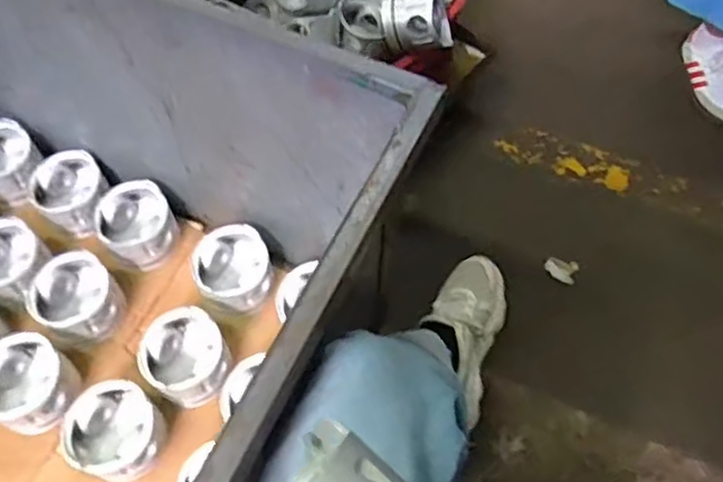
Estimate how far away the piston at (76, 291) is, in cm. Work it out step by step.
Edge pixels: (43, 266), (110, 334)
Actual span ~ 13.1 cm
Apparent span = sqrt((110 - 43)**2 + (334 - 266)**2) = 95 px
Focal length ~ 660 px
Depth = focal length * actual span / apparent span = 660 * 13.1 / 95 = 91.0 cm
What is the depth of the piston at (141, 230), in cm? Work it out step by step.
Edge pixels: (143, 179), (143, 271)
Actual span ~ 13.4 cm
Apparent span = 271 - 179 = 92 px
Depth = focal length * actual span / apparent span = 660 * 13.4 / 92 = 96.1 cm
